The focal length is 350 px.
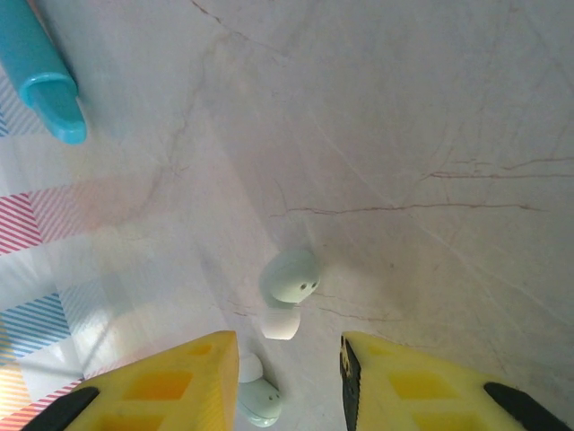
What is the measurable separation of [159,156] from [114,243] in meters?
0.121

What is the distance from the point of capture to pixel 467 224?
0.072 m

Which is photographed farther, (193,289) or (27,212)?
(27,212)

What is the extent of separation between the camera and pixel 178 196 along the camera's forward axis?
6.39 inches

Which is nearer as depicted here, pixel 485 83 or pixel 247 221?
pixel 485 83

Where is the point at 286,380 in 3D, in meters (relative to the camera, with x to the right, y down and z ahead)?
(0.001, 0.064, 0.137)

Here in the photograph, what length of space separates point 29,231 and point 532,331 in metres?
0.672

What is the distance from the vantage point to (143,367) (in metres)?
0.070

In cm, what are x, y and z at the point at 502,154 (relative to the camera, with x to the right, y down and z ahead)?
(4.0, -1.1, 6.4)

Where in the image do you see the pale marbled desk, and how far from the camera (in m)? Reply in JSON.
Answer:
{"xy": [430, 108], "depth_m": 0.071}

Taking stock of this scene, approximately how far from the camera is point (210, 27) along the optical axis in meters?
0.115

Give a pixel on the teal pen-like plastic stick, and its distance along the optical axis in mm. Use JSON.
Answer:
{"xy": [45, 81], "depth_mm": 207}

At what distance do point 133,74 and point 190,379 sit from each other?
14.7 cm

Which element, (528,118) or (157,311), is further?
(157,311)

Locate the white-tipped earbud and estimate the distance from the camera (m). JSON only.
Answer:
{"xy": [291, 278], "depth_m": 0.101}

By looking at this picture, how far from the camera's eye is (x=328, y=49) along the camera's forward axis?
0.085 metres

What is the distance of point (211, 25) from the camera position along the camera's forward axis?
4.49 inches

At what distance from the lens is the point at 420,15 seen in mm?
68

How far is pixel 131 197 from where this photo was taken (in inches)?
8.11

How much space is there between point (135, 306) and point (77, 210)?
0.118 metres
